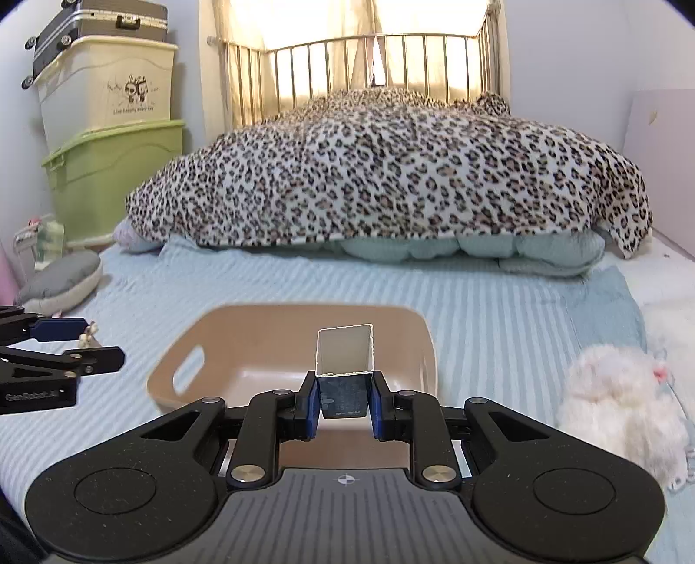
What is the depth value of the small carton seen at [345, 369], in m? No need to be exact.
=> 0.12 metres
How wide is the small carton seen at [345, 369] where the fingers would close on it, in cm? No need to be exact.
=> 2 centimetres
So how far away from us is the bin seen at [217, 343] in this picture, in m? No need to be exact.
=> 0.43 metres
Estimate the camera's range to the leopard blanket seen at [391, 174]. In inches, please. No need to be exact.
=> 26 inches
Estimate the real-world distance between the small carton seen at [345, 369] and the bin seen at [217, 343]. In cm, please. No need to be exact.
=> 37 centimetres
